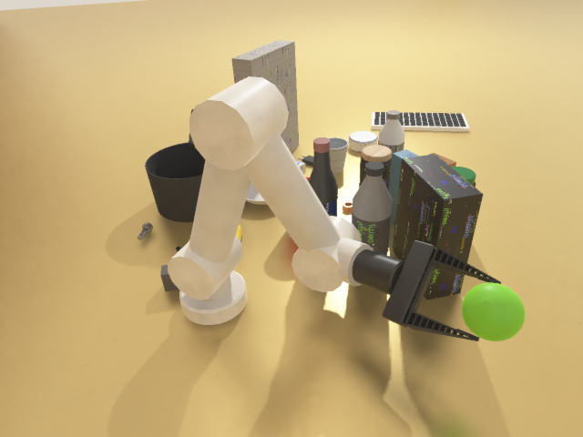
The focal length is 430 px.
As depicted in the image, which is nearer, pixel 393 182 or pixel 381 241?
pixel 381 241

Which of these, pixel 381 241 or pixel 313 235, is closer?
pixel 313 235

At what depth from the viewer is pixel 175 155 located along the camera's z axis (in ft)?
3.578

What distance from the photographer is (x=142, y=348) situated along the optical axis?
0.693 metres

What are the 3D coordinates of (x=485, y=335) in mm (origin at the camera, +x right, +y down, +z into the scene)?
(229, 138, 507)

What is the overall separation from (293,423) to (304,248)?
0.803 feet

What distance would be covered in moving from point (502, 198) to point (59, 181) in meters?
1.157

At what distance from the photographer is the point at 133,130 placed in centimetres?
148.9

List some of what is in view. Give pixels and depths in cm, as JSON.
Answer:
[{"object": "bottle", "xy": [373, 209], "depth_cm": 71.6}, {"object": "cup", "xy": [338, 154], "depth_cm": 111.9}, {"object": "keyboard", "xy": [424, 121], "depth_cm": 138.6}, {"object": "box", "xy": [435, 216], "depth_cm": 67.0}]

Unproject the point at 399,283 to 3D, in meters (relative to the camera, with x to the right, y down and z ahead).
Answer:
(0.151, 0.091, 0.603)

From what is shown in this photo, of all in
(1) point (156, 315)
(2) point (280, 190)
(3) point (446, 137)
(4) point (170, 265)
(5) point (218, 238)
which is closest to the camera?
(2) point (280, 190)

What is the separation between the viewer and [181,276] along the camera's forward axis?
0.690 meters

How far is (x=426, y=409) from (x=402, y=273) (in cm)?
18.4

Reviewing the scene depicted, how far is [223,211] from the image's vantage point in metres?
0.600

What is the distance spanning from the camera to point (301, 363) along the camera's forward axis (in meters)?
0.654

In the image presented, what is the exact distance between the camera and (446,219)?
65.9 centimetres

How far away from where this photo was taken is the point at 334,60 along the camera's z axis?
2151mm

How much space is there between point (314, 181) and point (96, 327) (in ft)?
1.510
